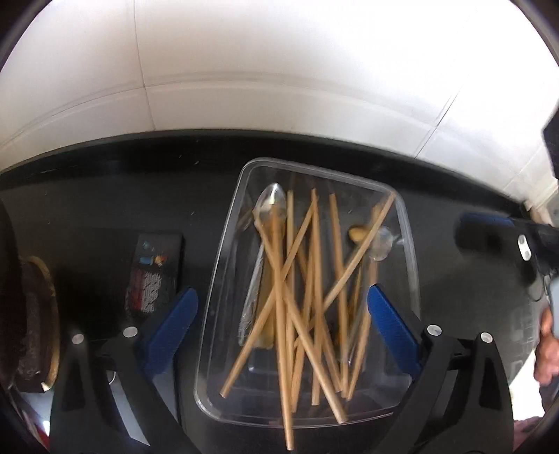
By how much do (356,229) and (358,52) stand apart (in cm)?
22.8

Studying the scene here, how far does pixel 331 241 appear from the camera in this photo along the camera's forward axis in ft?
0.87

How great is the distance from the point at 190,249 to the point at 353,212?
21.8 centimetres

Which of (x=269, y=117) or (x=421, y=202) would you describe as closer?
(x=269, y=117)

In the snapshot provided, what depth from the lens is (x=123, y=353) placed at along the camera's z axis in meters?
0.05

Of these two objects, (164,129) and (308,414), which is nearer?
(308,414)

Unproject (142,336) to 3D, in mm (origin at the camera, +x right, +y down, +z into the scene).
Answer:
(-54, 42, 65)

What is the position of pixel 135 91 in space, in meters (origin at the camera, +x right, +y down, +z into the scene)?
(-0.196, -0.188, 0.198)

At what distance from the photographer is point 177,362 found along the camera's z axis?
0.17m

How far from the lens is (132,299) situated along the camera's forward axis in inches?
7.29

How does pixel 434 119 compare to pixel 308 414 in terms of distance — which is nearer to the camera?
pixel 308 414

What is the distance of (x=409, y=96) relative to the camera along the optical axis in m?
0.22

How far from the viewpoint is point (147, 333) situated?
0.07 metres

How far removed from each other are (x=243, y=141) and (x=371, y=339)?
0.30 m

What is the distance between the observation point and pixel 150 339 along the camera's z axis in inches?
2.53

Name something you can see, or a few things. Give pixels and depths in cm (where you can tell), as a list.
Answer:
- metal spoon (268, 205)
- white tiled wall (280, 70): 20.4 cm
- clear plastic tray (407, 231)
- dark patterned box (155, 276): 20.1 cm

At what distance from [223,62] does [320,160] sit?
20.0cm

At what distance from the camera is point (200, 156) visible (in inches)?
11.51
